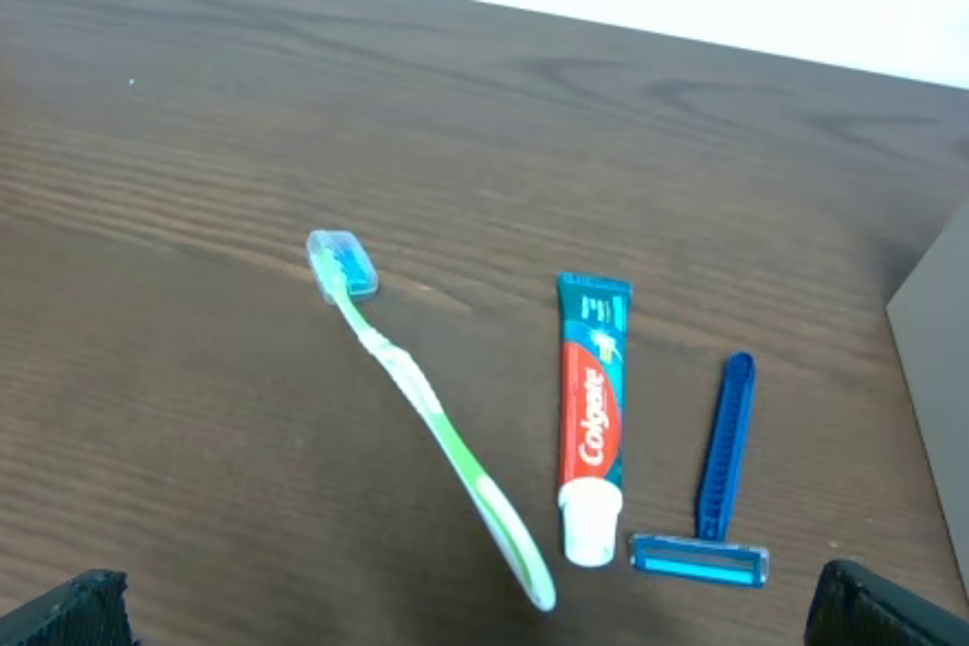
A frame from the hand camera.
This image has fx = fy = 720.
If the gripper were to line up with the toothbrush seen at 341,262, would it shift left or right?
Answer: left
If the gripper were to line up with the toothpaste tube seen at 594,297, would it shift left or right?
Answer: right
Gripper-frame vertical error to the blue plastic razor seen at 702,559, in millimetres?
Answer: down 97
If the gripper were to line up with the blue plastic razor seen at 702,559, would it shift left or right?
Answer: right
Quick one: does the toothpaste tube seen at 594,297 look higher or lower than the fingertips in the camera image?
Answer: Higher
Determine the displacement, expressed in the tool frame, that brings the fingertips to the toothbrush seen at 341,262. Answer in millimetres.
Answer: left 51, then down 32, then forward 232
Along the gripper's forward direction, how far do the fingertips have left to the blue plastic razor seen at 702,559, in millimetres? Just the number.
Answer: 116
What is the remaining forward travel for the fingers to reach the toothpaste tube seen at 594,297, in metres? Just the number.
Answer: 0.230
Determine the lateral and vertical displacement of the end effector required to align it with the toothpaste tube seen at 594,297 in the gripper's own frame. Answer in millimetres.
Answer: right 63, then down 47
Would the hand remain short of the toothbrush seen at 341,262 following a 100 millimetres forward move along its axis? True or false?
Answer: True
